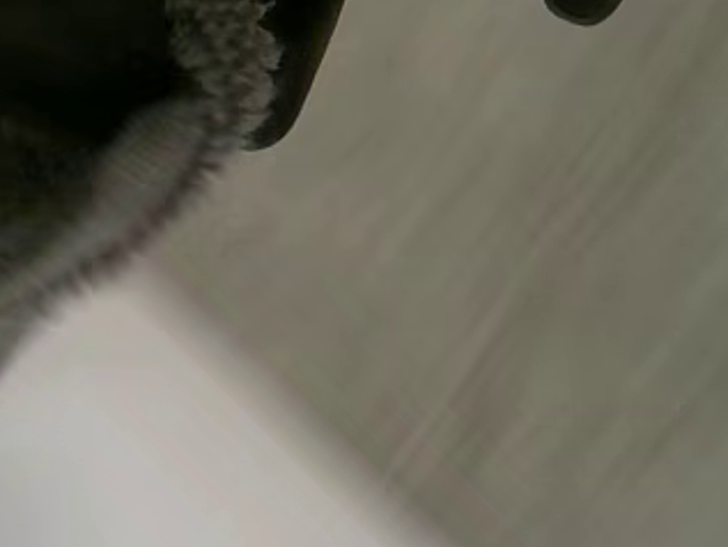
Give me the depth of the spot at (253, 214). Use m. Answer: 0.759 m
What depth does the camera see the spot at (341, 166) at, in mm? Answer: 721 mm
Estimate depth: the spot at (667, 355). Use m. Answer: 0.592 m
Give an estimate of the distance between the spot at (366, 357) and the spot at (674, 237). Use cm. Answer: 23.1 cm
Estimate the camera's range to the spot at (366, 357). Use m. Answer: 0.694 m
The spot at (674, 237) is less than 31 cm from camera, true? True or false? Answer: false
